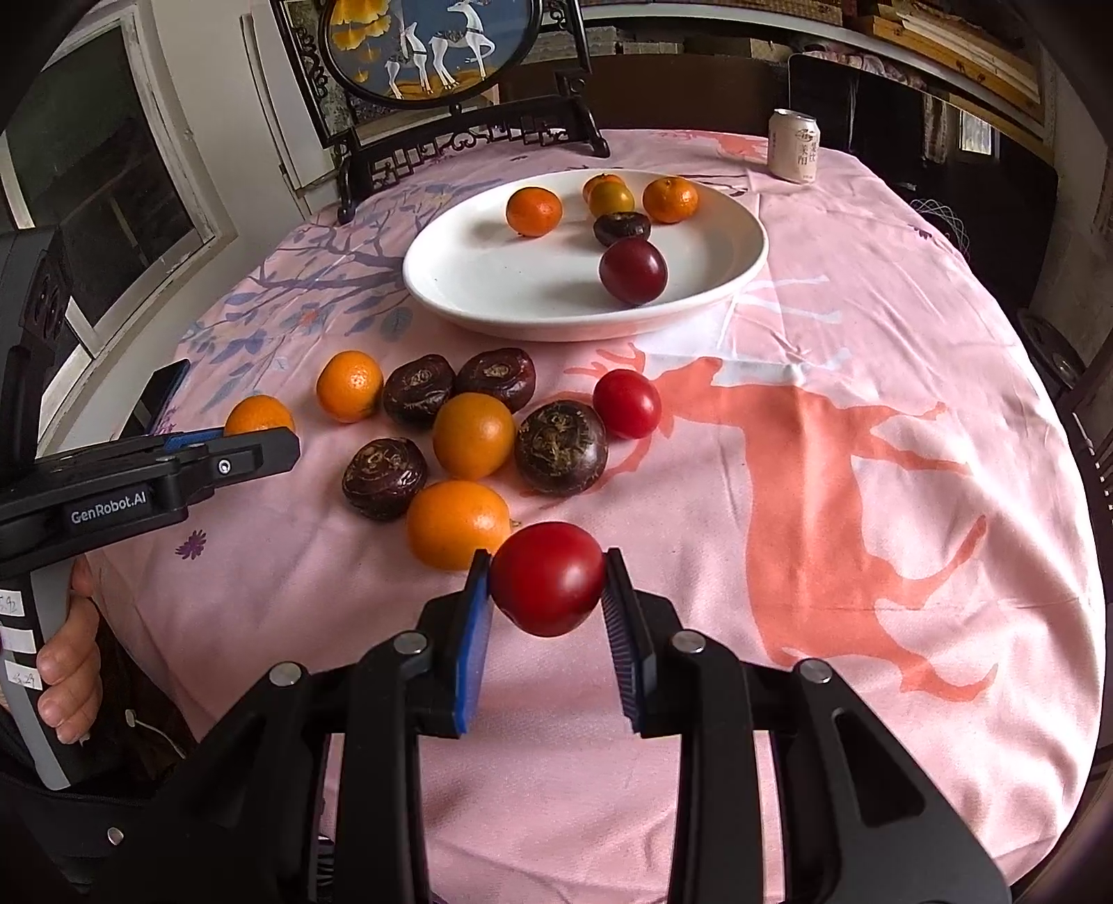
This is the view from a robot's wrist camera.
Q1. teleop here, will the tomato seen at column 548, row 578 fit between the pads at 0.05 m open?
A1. yes

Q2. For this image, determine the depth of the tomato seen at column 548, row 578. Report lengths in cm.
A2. 10.3

